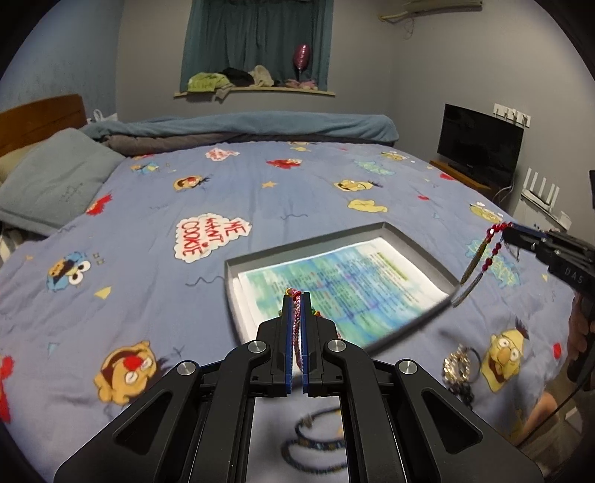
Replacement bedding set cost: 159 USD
is the grey tray at column 414, row 256 behind the rolled blanket at column 242, row 128 depth-wise
True or false? -> false
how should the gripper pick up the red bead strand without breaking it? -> grip lightly, lift slowly
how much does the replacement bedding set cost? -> It costs 159 USD.
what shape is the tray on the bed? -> It's rectangular with a raised rim.
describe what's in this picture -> A black gripper is over a bed with a blue cartoon-print cover, where a grey tray and some beaded jewellery lie, with a TV and a curtained window in the background.
